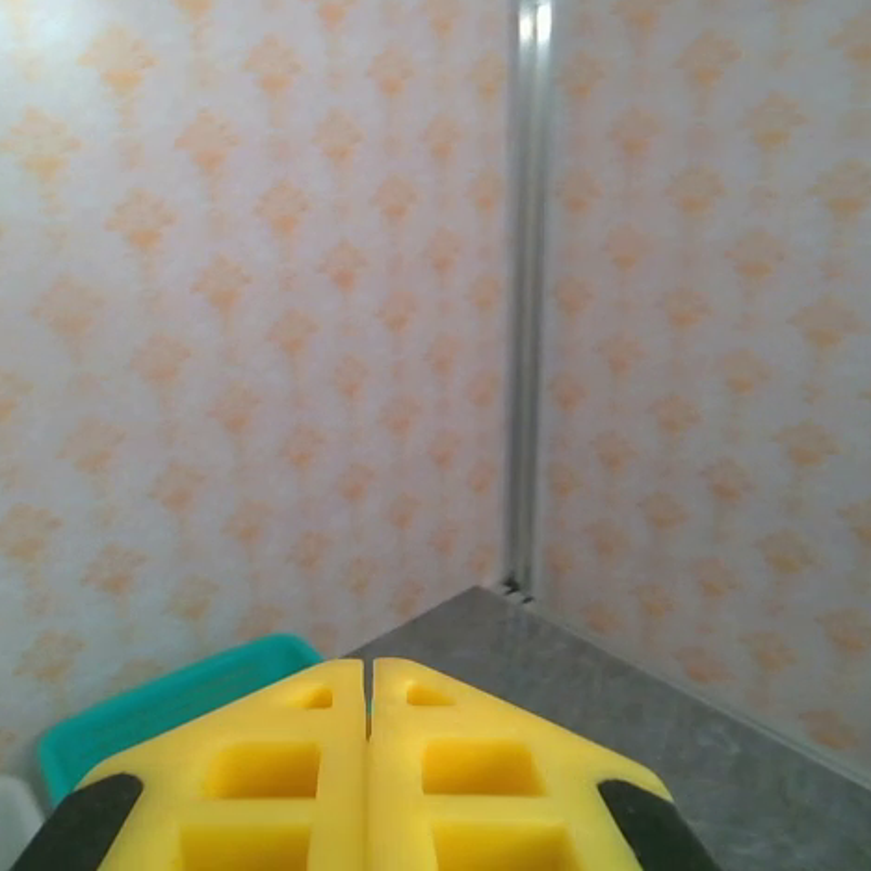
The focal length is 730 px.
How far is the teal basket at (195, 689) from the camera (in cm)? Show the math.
Physical size ≈ 25.6 cm
Edges: (42, 771), (293, 635)
Size in the image = √((293 - 42)² + (771 - 635)²) = 285 px
Distance from the camera = focal length · physical size / size in the image = 730 · 25.6 / 285 = 65.6 cm
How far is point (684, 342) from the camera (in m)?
0.797
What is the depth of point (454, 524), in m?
0.971
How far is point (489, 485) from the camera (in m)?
1.002
